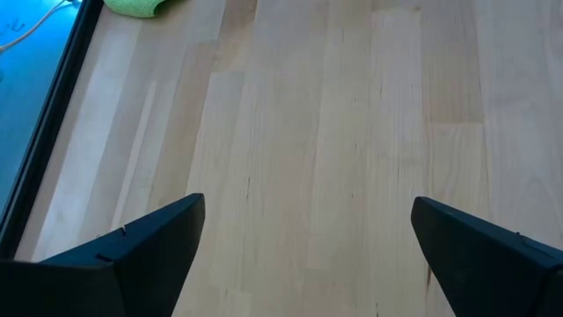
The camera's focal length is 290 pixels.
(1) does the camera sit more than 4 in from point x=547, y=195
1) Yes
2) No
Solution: 1)
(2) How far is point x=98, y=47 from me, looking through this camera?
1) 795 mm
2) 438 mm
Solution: 2)
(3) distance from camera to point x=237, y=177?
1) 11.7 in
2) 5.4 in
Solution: 1)
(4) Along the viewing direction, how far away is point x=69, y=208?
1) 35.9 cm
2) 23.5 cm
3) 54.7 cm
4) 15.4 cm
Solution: 1)
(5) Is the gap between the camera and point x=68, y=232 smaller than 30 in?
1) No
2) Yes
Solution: 2)
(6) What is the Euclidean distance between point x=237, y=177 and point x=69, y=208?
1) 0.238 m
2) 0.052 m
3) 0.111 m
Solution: 1)
